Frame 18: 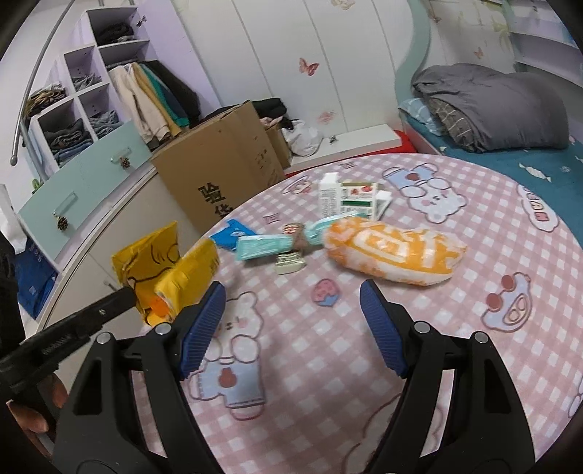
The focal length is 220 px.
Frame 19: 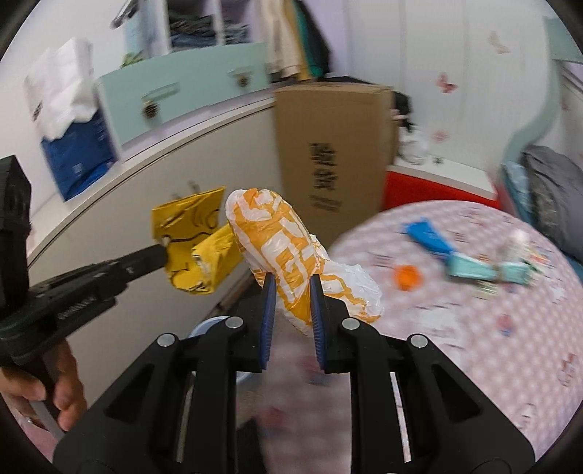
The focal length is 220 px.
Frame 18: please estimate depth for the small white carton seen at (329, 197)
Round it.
The z-distance from the camera to the small white carton seen at (329, 197) is 26 centimeters.
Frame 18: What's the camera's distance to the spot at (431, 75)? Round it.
The spot at (431, 75) appears at a camera distance of 86 centimeters.
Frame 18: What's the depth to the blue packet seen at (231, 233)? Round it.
From where the picture was taken, the blue packet seen at (231, 233) is about 32 centimeters away.
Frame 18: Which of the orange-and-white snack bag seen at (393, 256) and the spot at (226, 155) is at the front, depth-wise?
Between the orange-and-white snack bag seen at (393, 256) and the spot at (226, 155), the one closer to the camera is the orange-and-white snack bag seen at (393, 256).
